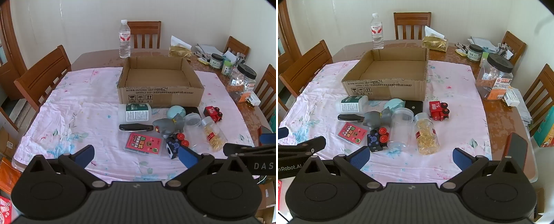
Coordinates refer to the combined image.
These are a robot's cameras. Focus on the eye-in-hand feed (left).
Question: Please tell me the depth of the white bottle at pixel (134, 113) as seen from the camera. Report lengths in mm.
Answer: 308 millimeters

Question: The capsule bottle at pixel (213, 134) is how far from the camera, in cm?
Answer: 27.1 centimeters

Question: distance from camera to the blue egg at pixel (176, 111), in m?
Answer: 0.349 meters

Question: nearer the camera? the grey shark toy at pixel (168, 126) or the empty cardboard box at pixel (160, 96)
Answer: the grey shark toy

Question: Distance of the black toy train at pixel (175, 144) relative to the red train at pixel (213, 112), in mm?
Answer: 172 millimeters

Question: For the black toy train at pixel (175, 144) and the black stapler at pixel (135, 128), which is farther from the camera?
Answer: the black stapler

